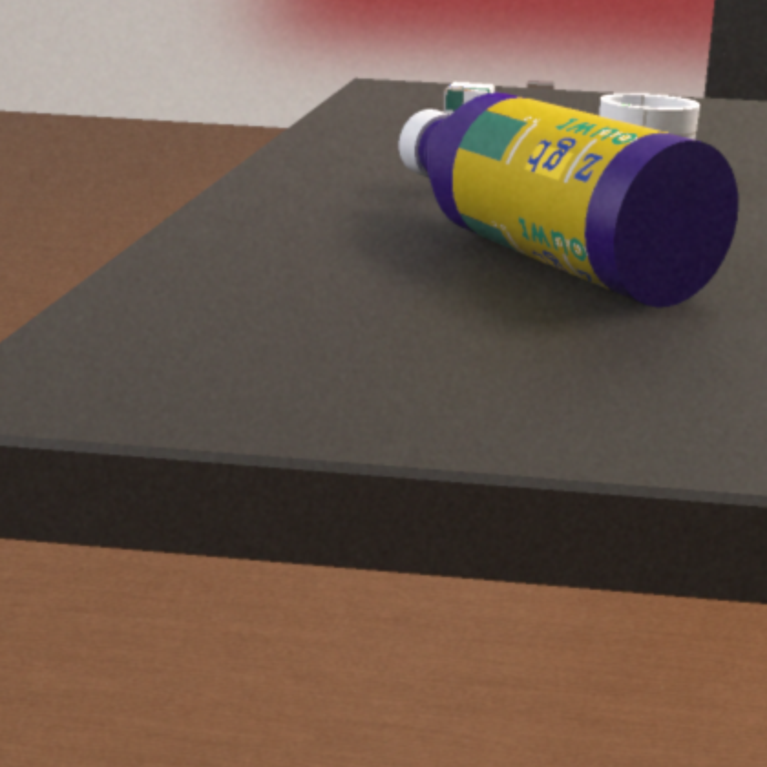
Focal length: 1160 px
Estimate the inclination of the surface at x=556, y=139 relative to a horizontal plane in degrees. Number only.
39
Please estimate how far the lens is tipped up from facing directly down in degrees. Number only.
67
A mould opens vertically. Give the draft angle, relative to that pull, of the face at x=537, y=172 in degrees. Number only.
23
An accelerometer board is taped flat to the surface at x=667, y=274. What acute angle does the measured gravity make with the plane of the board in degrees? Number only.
0
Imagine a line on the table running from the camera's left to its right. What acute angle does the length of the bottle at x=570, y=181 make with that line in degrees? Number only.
59
